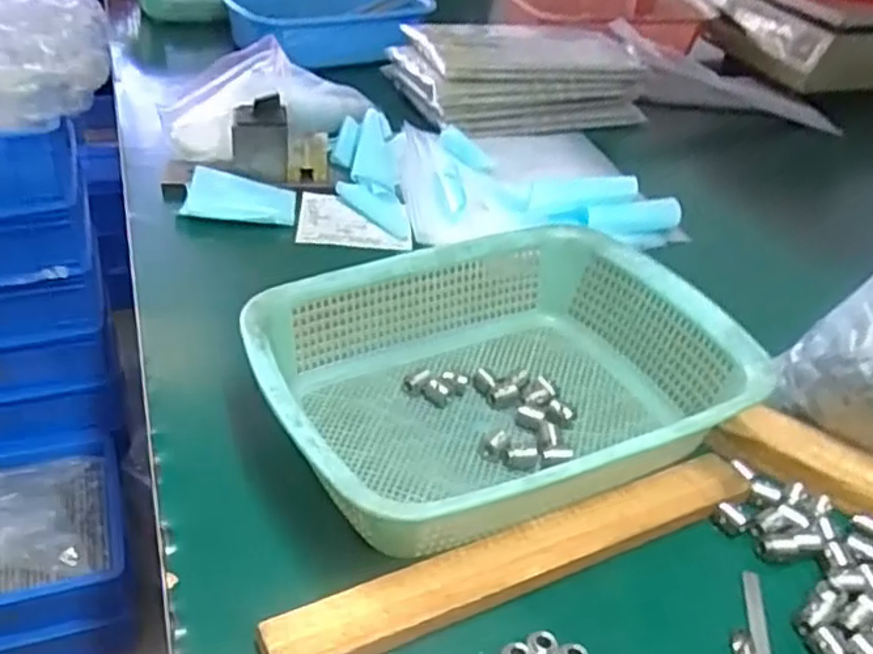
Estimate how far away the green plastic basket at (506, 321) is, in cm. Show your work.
Edges: (295, 448), (717, 307)
True size ≈ 29.3 cm
Apparent size = √((717 − 295)² + (448 − 307)²) = 445 px
Focal length ≈ 760 px
Distance = focal length × true size / apparent size = 760 × 29.3 / 445 = 50.0 cm
